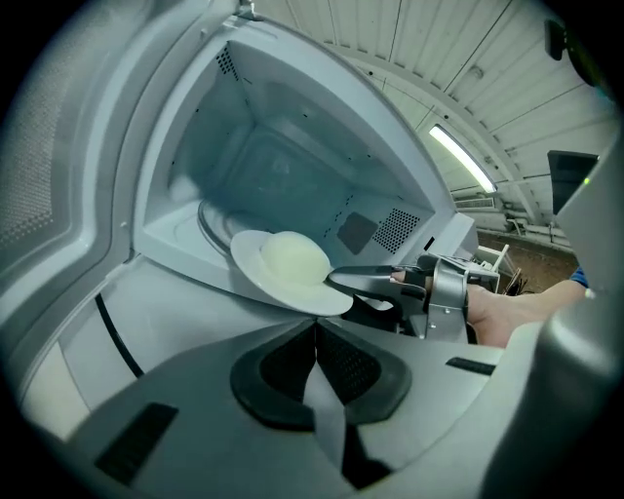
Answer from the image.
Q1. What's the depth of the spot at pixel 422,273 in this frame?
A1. 12.5 centimetres

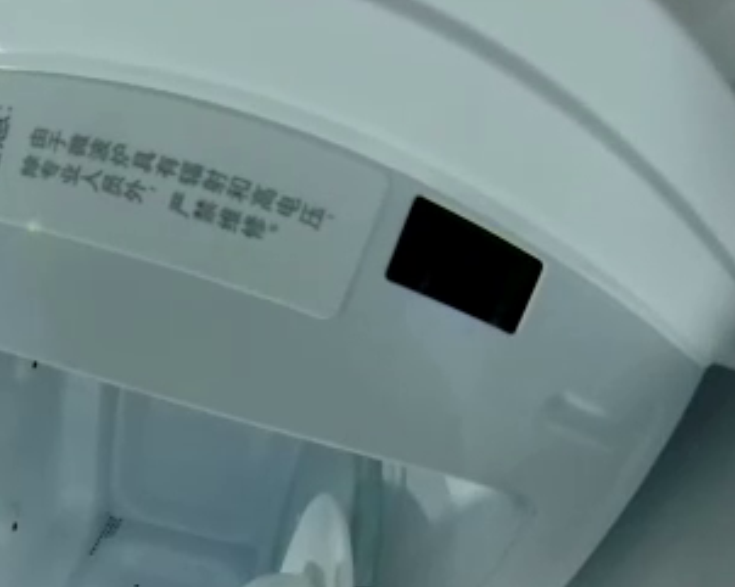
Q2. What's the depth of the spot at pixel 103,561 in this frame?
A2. 22.5 centimetres

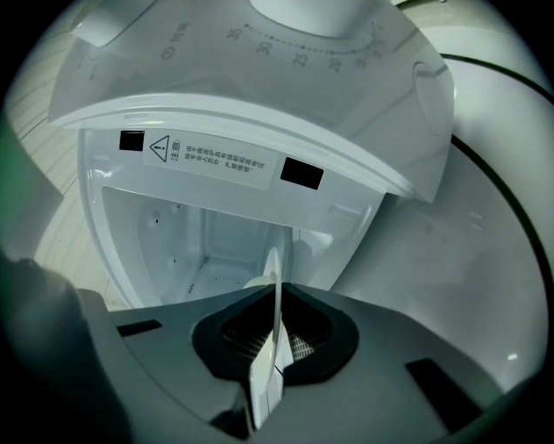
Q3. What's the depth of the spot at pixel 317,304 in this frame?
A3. 6.9 centimetres

